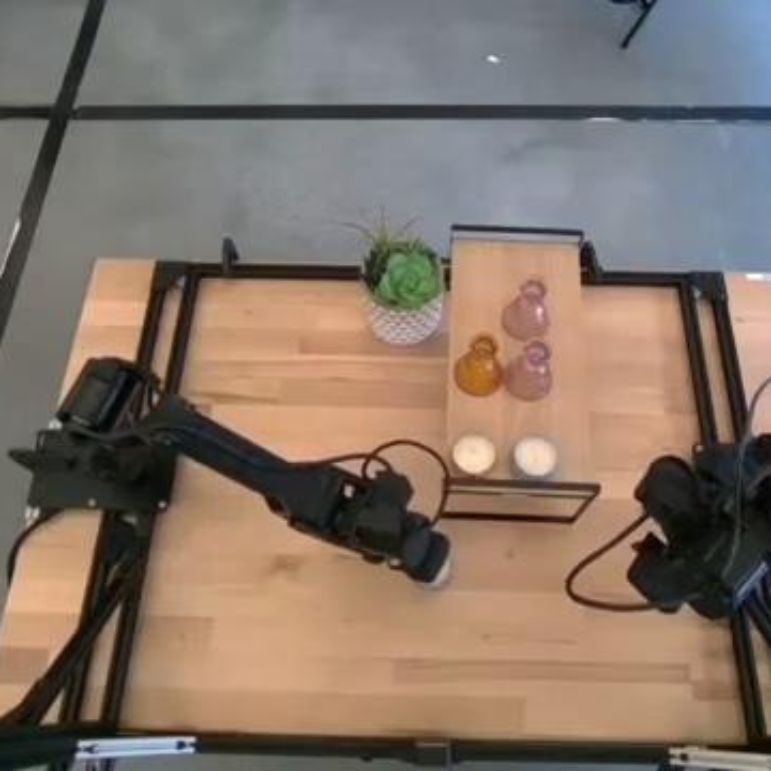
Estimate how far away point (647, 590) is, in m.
0.683
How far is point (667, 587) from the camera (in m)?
0.682
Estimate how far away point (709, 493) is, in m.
0.685
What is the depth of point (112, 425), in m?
0.692
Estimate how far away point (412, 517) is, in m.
0.778
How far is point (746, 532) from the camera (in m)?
0.591
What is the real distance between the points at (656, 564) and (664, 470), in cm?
9.5
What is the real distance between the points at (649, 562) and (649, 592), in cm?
2.9
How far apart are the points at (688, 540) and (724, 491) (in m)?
0.064
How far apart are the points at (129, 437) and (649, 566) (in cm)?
53.3
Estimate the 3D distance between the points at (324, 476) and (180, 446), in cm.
16.0
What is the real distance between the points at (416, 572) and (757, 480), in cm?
43.0
